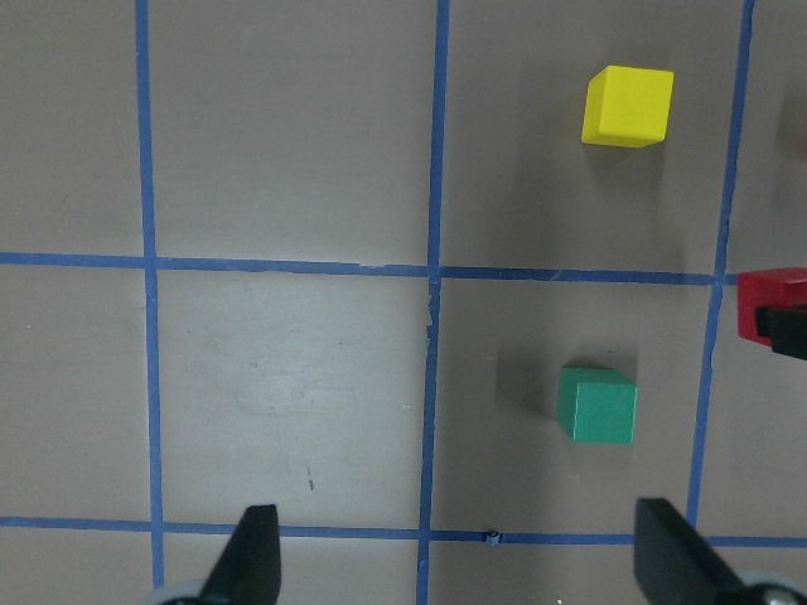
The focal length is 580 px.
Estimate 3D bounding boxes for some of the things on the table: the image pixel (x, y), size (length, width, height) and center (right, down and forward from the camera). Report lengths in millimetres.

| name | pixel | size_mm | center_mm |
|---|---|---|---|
| yellow cube | [624, 106] | [54, 54, 49] | [168, -147, 450] |
| green cube | [594, 405] | [53, 53, 50] | [156, 81, 482] |

